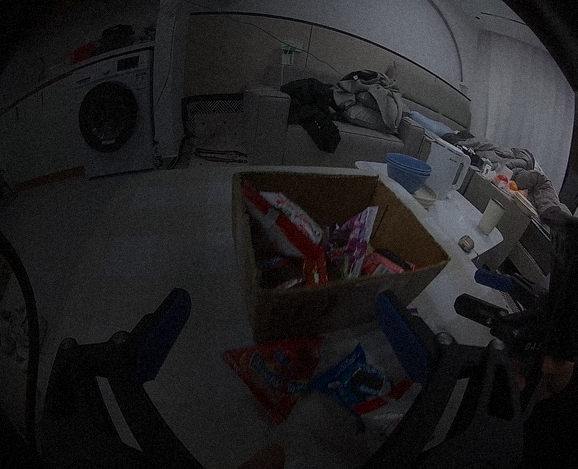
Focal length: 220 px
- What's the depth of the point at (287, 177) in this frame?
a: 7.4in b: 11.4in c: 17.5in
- b: 11.4in
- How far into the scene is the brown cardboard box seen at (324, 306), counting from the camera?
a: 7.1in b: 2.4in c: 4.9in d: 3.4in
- a: 7.1in
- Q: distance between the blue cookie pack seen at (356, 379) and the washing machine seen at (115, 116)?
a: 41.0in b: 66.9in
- b: 66.9in
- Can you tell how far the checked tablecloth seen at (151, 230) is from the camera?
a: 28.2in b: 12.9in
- b: 12.9in
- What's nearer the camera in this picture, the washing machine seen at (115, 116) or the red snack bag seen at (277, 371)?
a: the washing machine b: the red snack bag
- b: the red snack bag
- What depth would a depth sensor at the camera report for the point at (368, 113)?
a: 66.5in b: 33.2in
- a: 66.5in
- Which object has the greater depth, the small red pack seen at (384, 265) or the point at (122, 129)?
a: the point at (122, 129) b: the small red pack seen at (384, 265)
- a: the point at (122, 129)
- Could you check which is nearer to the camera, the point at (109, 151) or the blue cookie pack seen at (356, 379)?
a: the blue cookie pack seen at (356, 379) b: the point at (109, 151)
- a: the blue cookie pack seen at (356, 379)
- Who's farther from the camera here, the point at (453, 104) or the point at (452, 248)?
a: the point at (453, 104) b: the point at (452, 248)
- a: the point at (453, 104)
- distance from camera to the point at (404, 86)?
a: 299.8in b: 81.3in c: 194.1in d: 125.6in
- b: 81.3in
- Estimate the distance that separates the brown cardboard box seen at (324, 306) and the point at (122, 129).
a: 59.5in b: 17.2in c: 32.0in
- a: 59.5in
